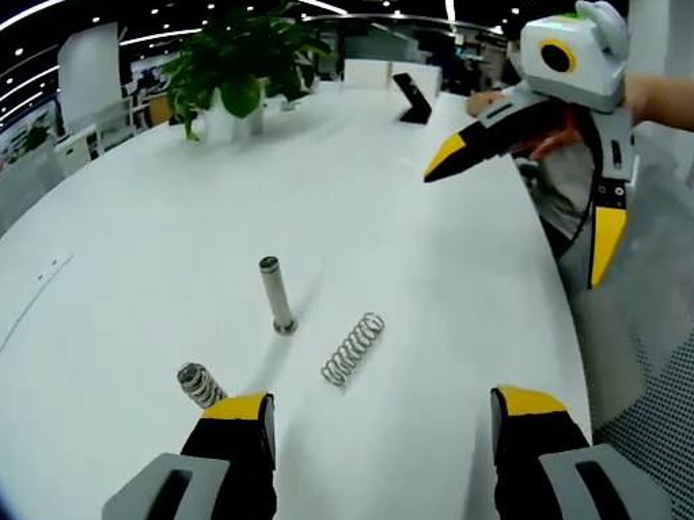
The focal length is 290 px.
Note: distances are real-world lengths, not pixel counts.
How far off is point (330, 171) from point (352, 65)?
111.1 cm

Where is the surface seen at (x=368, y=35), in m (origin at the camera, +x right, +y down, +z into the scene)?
(0.291, -4.435, 4.427)

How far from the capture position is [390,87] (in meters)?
1.20

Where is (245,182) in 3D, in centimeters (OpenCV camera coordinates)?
(-14.6, -10.9, 38.2)

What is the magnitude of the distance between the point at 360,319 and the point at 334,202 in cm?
17.1

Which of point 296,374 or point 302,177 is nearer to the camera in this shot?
point 296,374

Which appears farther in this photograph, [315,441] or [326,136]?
[326,136]

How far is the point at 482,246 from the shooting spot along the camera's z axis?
0.883ft

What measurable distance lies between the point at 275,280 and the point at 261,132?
540 millimetres

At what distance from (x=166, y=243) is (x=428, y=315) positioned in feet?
0.91

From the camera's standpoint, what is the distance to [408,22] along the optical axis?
13.646 feet

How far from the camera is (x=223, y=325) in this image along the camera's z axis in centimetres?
19.8

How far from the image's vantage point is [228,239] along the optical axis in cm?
27.9

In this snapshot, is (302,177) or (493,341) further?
(302,177)

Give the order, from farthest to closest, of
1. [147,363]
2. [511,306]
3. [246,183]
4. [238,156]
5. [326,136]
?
[326,136] > [238,156] > [246,183] > [511,306] > [147,363]

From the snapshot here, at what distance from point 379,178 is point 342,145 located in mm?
156

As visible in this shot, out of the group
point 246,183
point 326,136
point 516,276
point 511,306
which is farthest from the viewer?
point 326,136

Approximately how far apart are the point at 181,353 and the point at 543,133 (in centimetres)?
33.9

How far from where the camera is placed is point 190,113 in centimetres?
50.2

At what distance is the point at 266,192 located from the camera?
0.35 m

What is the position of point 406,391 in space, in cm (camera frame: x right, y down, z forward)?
(3.5, 8.0, 15.9)

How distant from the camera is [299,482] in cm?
11.7

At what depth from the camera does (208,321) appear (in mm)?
201
